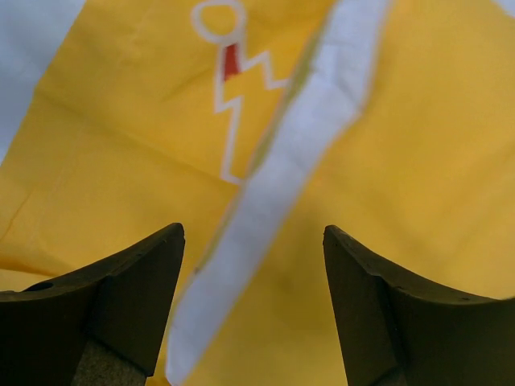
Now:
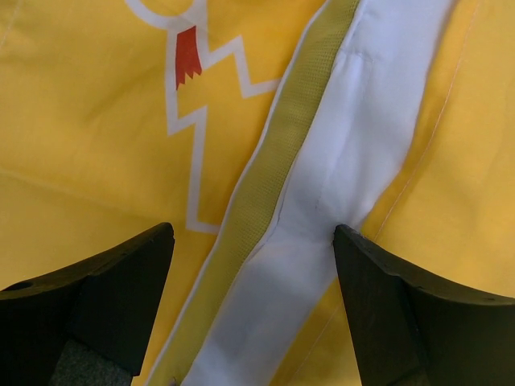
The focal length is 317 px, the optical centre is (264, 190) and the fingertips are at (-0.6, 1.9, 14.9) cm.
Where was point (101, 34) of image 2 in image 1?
[178, 47]
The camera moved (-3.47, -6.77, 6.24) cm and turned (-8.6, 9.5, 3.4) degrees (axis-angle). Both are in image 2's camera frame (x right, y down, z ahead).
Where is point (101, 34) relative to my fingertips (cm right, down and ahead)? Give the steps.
In image 1: (178, 47)
Lens distortion: small
Corrected for the turn = (178, 47) rotated by (8.6, -9.5, -3.4) degrees = (96, -19)
Shift in y = -19 - 34 = -53 px
Pixels from centre = -19 - 190 = -209 px
Depth = (focal length * move down - pixels from centre * move ahead) / shift = (317 * (-6.77) - (-209) * 6.24) / (-53) = (-2146.09 - (-1304.16)) / (-53) = -841.93 / (-53) = 15.9 cm
Right of the camera = (x - centre x) * depth / focal length = (101 - 264) * 15.9 / 317 = -8.2 cm
Down from the camera = (y - centre y) * depth / focal length = (34 - 190) * 15.9 / 317 = -7.8 cm
Offset = (right, down, depth) - fingertips = (-8.2, -7.8, 15.9) - (-0.6, 1.9, 14.9) = (-7.6, -9.7, 1.0) cm
Between the fingers? no
